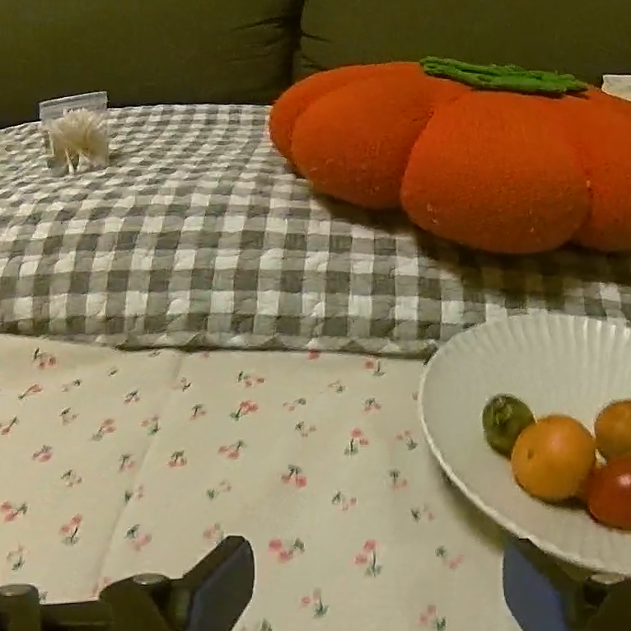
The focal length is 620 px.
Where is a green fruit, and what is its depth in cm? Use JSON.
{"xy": [508, 414], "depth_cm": 31.1}
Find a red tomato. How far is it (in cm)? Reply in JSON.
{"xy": [623, 493], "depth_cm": 27.7}
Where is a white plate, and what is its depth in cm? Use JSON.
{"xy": [572, 366], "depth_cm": 38.5}
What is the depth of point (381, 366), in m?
0.40
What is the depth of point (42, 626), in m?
0.08
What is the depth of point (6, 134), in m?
0.71
